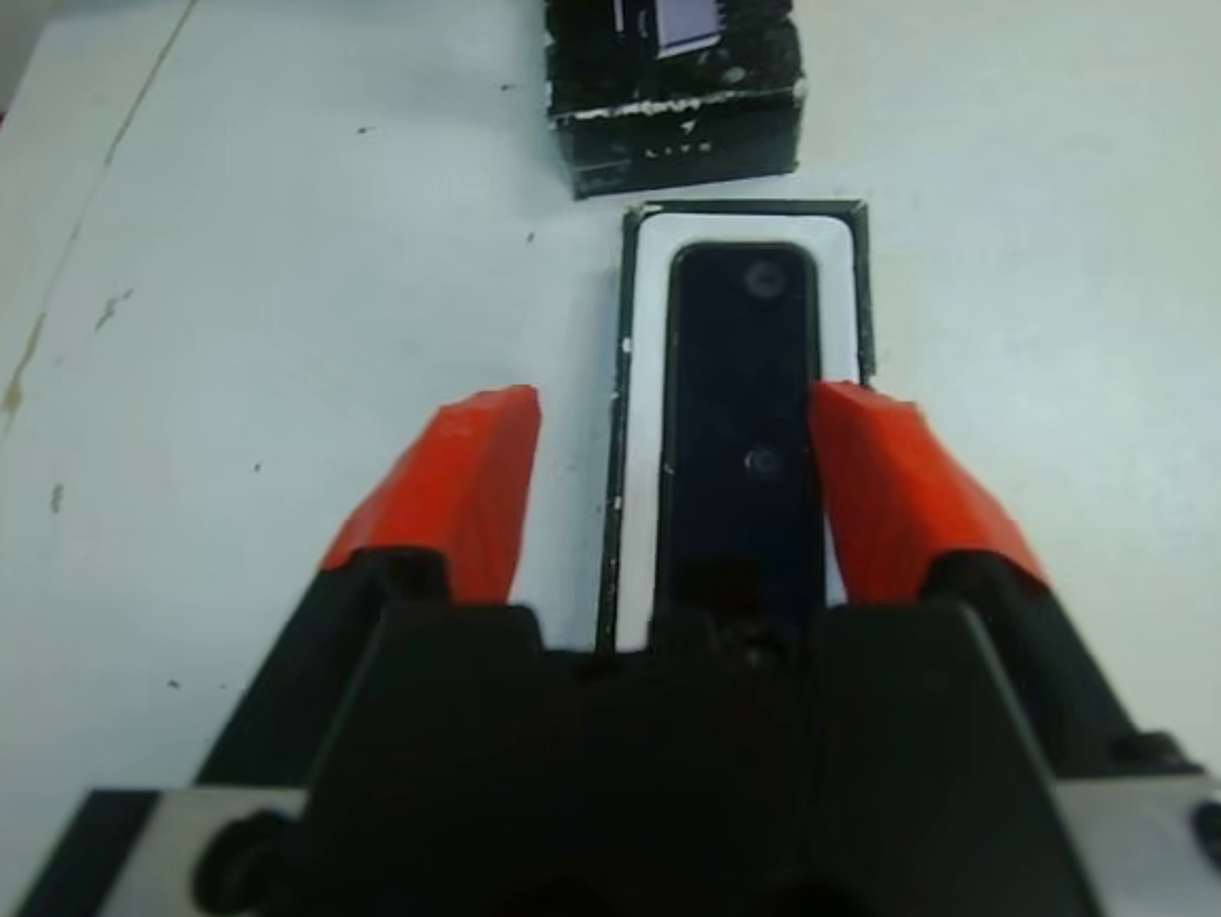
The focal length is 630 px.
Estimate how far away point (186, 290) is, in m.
0.156
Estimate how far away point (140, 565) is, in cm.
14.1
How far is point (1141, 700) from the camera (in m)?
0.119
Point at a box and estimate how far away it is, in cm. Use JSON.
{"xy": [677, 81], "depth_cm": 12.9}
